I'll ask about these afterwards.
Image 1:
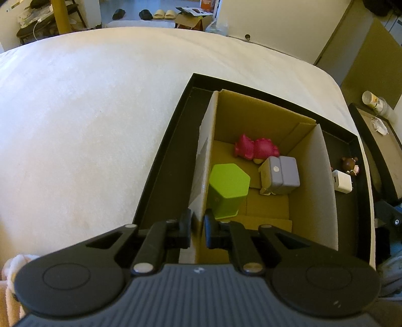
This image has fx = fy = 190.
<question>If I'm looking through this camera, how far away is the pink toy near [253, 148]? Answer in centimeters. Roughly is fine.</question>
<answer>Maybe 25 cm.</answer>
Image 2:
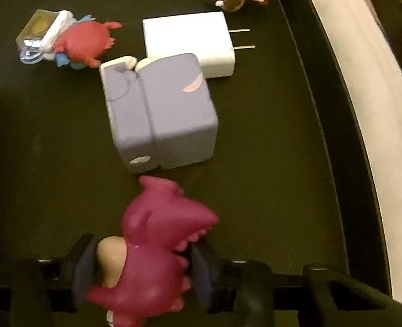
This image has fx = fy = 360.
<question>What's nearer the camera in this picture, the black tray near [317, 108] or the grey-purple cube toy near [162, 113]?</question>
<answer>Looks like the grey-purple cube toy.</answer>
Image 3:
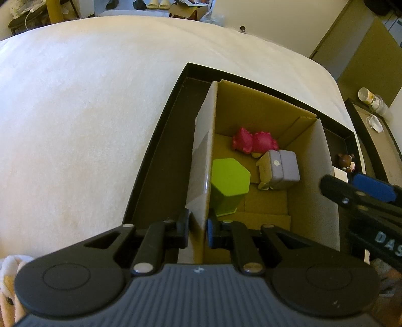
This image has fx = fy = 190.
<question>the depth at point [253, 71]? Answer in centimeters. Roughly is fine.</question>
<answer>About 36 cm from the camera.</answer>
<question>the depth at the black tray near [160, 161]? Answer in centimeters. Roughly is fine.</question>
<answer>Somewhere near 25 cm.</answer>
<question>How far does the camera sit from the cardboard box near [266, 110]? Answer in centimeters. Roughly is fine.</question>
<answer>21 cm, roughly.</answer>
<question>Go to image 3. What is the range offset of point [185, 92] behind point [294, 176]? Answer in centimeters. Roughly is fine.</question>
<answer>Close to 8 cm.</answer>
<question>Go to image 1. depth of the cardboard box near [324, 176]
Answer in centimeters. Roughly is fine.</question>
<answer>It's about 19 cm away.</answer>
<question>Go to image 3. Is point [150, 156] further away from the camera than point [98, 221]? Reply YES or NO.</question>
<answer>YES</answer>
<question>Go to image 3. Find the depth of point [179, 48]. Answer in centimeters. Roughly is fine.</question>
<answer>Maybe 35 cm.</answer>
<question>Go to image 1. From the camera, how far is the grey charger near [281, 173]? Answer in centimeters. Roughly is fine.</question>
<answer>Around 22 cm.</answer>
